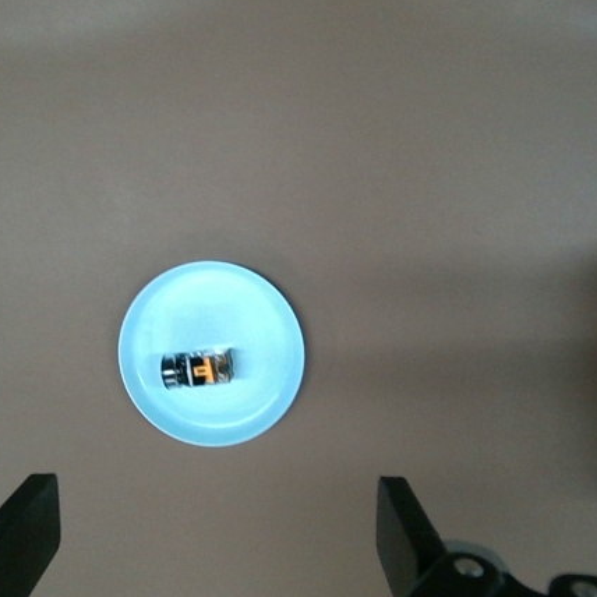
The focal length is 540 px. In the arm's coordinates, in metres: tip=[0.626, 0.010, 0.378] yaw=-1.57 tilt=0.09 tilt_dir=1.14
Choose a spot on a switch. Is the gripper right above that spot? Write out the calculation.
Switch: at (198, 370)
Spot straight below the gripper: (272, 344)
Error right in the image ≈ -0.070 m
Error up in the image ≈ -0.021 m
Image right, in the arm's axes = (cos(yaw), sin(yaw)) = (cos(-1.57), sin(-1.57)) = (0.001, -1.000)
Image up, in the arm's axes = (-sin(yaw), cos(yaw)) = (1.000, 0.001)
Move = error right × image right + error up × image up = -0.070 × (0.001, -1.000) + (-0.021) × (1.000, 0.001) = (-0.021, 0.070) m
New position = tip + move = (0.626, 0.010) + (-0.021, 0.070) = (0.605, 0.080) m
Length of the move = √((-0.021)² + 0.070²) = 0.073 m
Lined up (within 0.02 m)? 0.073 ≥ 0.02, so no
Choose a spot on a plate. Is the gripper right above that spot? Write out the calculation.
Plate: at (262, 320)
Spot straight below the gripper: (272, 344)
Error right in the image ≈ -0.009 m
Error up in the image ≈ 0.024 m
Image right, in the arm's axes = (cos(yaw), sin(yaw)) = (cos(-1.57), sin(-1.57)) = (0.001, -1.000)
Image up, in the arm's axes = (-sin(yaw), cos(yaw)) = (1.000, 0.001)
Move = error right × image right + error up × image up = -0.009 × (0.001, -1.000) + 0.024 × (1.000, 0.001) = (0.024, 0.009) m
New position = tip + move = (0.626, 0.010) + (0.024, 0.009) = (0.650, 0.019) m
Length of the move = √(0.024² + 0.009²) = 0.026 m
Lined up (within 0.02 m)? 0.026 ≥ 0.02, so no
